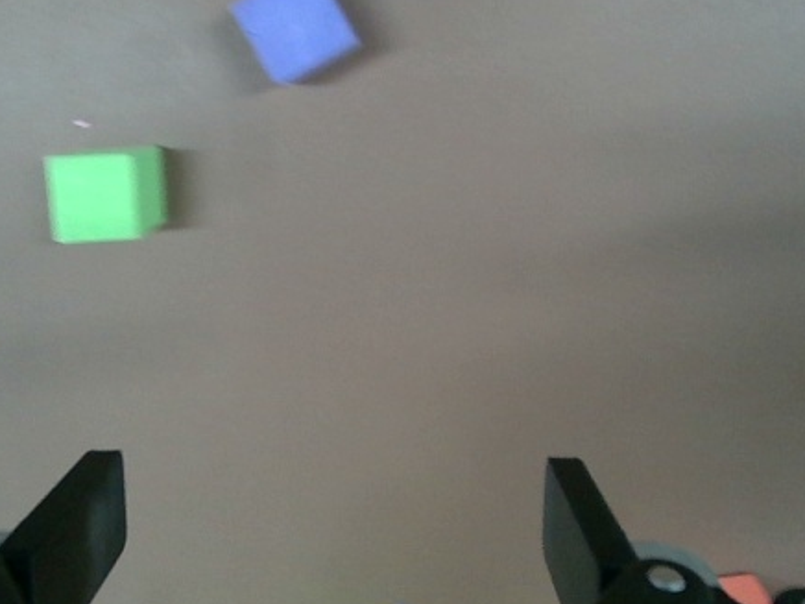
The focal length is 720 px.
[request] To move the view from the green cube at pixel <106, 194> over to the purple block at pixel <298, 30>, should the camera pan left or right?
a: right b: left
[reply] a: right
[request] If a vertical line swept across the image from left to right, which would it hit last: the purple block at pixel <298, 30> or the green cube at pixel <106, 194>?
a: the purple block b: the green cube
[reply] a: the purple block
[request] If objects were handed over in order from the top of the image to the bottom, which of the green cube at pixel <106, 194> or the purple block at pixel <298, 30> would be handed over last?
a: the purple block b: the green cube
[reply] b: the green cube
